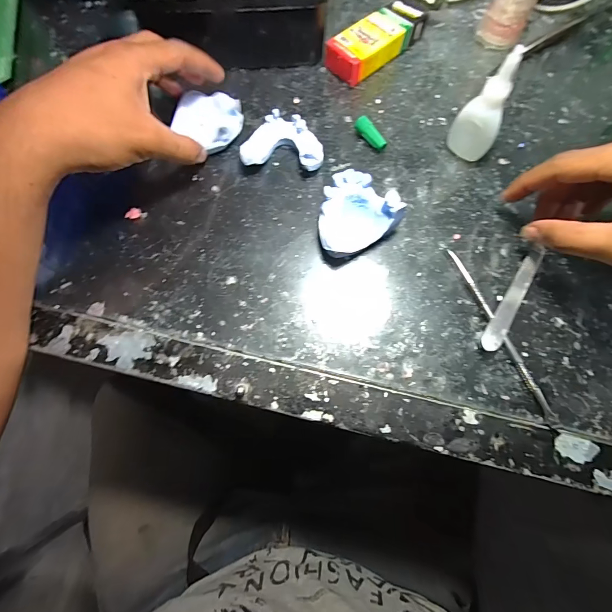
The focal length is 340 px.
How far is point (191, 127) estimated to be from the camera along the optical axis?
29.8 cm

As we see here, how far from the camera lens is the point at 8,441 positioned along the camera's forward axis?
3.088 feet

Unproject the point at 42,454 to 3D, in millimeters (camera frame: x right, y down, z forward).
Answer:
(-746, 420, 980)

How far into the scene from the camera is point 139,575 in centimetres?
39.3

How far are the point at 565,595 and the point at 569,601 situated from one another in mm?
11

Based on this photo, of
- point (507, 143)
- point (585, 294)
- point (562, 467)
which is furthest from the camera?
point (507, 143)

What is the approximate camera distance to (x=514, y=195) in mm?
252

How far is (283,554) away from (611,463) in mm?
300

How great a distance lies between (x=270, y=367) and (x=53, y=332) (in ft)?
0.533

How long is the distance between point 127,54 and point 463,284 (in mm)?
280

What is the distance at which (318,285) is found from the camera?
26.1 cm

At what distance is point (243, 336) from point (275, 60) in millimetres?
274

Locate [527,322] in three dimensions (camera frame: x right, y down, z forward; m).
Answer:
(0.162, 0.012, 0.251)

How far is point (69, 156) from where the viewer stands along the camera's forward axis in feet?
0.672

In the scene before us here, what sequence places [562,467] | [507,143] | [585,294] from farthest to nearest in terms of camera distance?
1. [507,143]
2. [585,294]
3. [562,467]

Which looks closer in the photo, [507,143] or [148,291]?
[148,291]

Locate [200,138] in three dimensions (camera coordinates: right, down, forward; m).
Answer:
(-0.093, -0.148, 0.299)

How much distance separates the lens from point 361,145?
0.302m

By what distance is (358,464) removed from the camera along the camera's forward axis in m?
0.541

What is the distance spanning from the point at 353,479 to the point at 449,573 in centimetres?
16.0

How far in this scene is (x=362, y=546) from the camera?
19.63 inches

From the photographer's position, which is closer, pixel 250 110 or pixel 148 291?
pixel 148 291
